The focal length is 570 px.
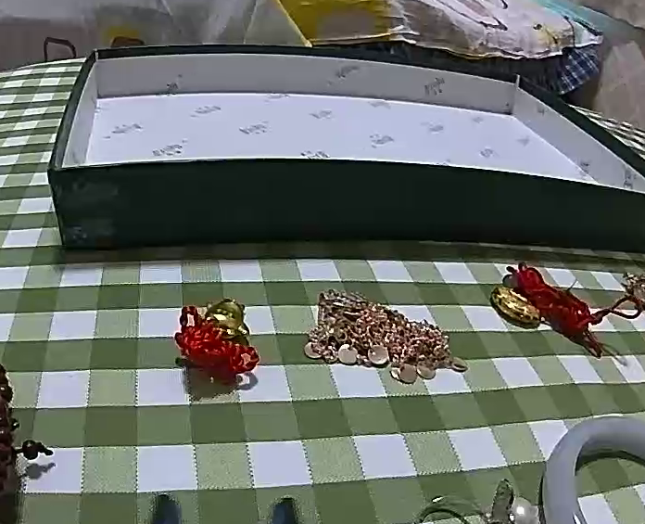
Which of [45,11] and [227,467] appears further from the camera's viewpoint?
[45,11]

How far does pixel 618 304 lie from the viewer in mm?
234

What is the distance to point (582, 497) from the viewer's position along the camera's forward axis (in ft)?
0.467

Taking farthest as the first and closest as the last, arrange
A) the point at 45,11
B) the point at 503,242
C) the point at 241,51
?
the point at 45,11
the point at 241,51
the point at 503,242

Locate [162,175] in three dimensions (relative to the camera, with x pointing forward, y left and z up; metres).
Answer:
(0.197, 0.055, 0.032)

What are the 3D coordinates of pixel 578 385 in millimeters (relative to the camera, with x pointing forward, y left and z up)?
(184, -91, -39)

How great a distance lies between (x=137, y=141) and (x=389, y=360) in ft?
0.635

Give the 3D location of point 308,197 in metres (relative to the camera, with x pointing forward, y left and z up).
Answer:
(0.218, 0.005, 0.025)

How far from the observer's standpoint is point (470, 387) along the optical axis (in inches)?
6.83

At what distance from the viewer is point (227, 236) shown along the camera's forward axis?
0.722 ft

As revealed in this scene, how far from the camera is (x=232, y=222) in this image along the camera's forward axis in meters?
0.217

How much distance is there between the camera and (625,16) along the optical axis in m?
1.470

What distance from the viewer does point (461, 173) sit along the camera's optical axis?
0.750 feet

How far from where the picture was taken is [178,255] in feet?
0.692

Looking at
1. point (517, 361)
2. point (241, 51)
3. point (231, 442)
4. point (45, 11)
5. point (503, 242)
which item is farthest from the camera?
point (45, 11)

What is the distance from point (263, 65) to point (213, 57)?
35mm

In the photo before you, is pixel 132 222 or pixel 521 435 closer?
pixel 521 435

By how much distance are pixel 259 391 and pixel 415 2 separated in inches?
30.62

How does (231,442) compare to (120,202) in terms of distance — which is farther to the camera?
(120,202)

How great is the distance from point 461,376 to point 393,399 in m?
0.028

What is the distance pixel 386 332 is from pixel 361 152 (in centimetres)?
16.0

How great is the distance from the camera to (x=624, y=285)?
0.252 metres

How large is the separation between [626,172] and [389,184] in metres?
0.210
